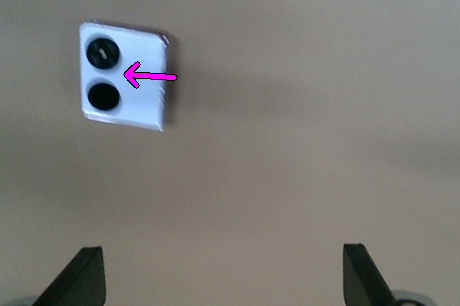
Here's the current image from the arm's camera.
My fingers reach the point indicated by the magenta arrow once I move 3.5 inches left, 2.5 inches up and 6.9 inches forward.
